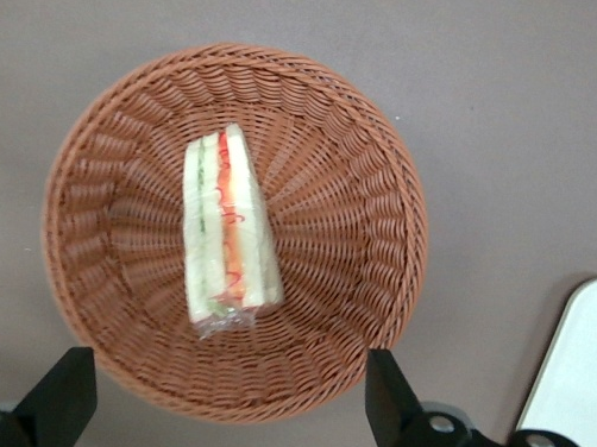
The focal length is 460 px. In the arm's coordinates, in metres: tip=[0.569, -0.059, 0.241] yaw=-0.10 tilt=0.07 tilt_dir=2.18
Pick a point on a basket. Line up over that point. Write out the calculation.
Basket: at (338, 178)
Where the gripper would land: (256, 270)
Error right in the picture: about 0.061 m
Error up in the picture: about 0.051 m
Picture right, in the arm's axes = (cos(yaw), sin(yaw)) = (cos(-0.10), sin(-0.10)) = (0.995, -0.100)
Picture up, in the arm's axes = (-sin(yaw), cos(yaw)) = (0.100, 0.995)
Move = error right * picture right + error up * picture up = 0.061 * (0.995, -0.100) + 0.051 * (0.100, 0.995) = (0.066, 0.045) m
New position = tip + move = (0.569, -0.059) + (0.066, 0.045) = (0.635, -0.014) m
Length of the move = sqrt(0.066^2 + 0.045^2) = 0.080 m
Lined up to begin with (within 0.02 m)? 0.080 >= 0.02, so no
